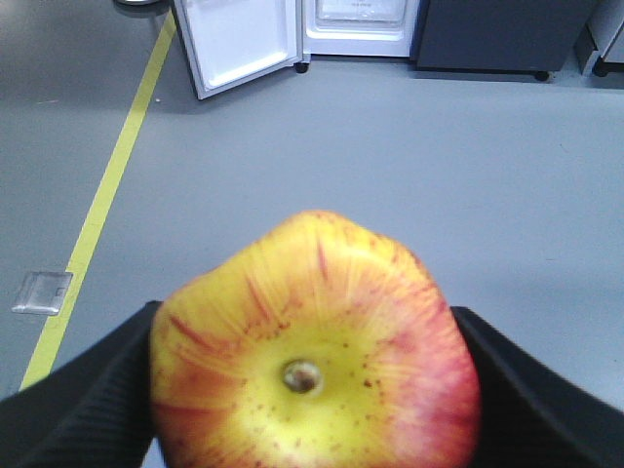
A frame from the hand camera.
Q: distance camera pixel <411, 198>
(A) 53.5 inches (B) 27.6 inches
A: A
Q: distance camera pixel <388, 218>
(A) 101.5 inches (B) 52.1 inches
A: B
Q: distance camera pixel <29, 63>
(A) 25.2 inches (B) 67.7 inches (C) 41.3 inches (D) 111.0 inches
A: B
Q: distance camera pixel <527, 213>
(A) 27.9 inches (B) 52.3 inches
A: B
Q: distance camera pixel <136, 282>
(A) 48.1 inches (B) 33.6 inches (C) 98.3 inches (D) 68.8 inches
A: A
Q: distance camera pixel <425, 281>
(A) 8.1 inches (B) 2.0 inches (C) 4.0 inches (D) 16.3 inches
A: C
